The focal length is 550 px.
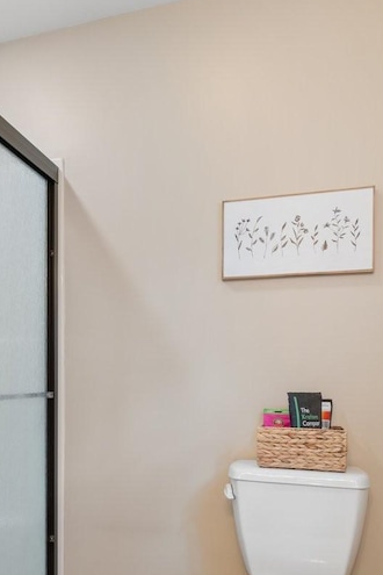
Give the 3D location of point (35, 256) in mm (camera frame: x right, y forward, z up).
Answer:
(-586, 2023, 112)

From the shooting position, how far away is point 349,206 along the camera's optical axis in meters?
1.98

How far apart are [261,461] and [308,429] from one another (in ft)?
0.60

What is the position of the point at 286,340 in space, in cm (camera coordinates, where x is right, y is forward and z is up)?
(33, 196, -20)

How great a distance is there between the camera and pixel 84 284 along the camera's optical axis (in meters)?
2.16

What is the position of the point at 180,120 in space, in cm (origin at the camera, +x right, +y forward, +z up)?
(-5, 218, 62)

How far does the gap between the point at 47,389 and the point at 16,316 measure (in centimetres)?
36

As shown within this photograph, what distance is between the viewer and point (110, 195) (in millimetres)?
2191

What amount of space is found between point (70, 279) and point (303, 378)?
0.97 meters

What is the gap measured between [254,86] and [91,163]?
0.67m

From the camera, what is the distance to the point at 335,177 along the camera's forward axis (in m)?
2.02

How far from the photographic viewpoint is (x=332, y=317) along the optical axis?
6.38 feet

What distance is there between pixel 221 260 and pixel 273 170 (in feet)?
1.20

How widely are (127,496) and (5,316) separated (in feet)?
2.75

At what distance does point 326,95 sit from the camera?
2077 millimetres

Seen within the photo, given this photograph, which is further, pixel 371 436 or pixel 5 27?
pixel 5 27

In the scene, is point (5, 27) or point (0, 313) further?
point (5, 27)

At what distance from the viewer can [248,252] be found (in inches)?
79.6

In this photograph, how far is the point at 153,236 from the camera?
6.99ft

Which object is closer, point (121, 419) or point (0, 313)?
point (0, 313)

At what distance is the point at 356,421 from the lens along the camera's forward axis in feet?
6.14
